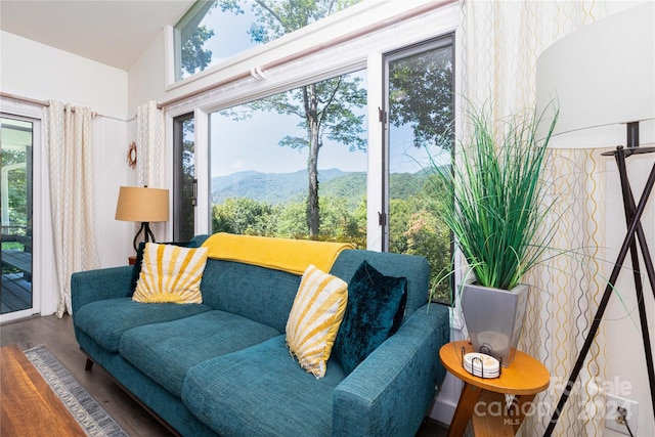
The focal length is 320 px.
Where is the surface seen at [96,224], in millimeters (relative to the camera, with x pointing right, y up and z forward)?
(-2660, -71, 3736)

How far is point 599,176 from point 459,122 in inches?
25.4

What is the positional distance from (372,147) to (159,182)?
247 cm

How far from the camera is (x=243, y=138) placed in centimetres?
297

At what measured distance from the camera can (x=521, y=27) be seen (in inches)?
56.0

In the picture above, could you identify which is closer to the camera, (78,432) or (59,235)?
(78,432)

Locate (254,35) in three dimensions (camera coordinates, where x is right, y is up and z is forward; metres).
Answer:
(-0.63, 1.59, 2.81)

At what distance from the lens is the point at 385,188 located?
2.04m

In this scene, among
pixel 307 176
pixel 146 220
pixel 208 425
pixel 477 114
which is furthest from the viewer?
pixel 146 220

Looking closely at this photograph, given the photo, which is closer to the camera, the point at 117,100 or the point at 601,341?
the point at 601,341

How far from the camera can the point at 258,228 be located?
2832 millimetres

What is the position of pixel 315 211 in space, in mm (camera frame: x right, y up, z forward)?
(-89, 54, 2445)

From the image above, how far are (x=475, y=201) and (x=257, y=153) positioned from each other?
83.0 inches

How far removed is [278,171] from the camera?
2.67 m

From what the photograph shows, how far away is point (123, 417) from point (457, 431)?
1.67m

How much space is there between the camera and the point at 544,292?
4.44 feet

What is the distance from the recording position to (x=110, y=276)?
2324mm

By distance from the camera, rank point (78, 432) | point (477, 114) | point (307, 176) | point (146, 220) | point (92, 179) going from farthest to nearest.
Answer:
point (92, 179) > point (146, 220) > point (307, 176) > point (477, 114) > point (78, 432)

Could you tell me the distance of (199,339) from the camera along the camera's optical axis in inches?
62.8

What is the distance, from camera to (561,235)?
52.7 inches

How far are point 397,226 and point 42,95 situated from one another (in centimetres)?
378

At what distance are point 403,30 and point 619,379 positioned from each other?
198 centimetres

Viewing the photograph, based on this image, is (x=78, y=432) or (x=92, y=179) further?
(x=92, y=179)
